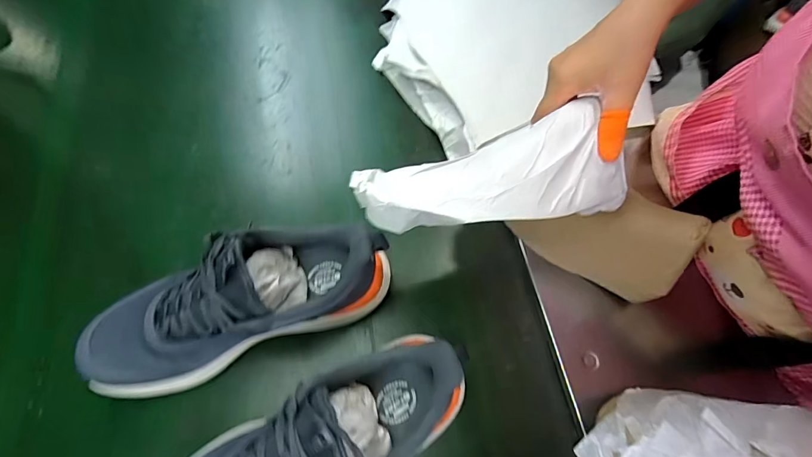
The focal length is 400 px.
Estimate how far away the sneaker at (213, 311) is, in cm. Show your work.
Edges: (74, 364), (384, 238)
Real size across the line of sight ≈ 34.5 cm
Size in pixels = sqrt((384 - 74)^2 + (364 - 238)^2) = 335 px
Depth = focal length * real size / size in pixels = 400 * 34.5 / 335 = 41.2 cm
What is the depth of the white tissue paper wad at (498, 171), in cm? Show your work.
Edges: (380, 229), (621, 150)
Real size across the line of sight ≈ 19.6 cm
Size in pixels = sqrt((621 - 380)^2 + (229 - 150)^2) = 254 px
Depth = focal length * real size / size in pixels = 400 * 19.6 / 254 = 30.9 cm
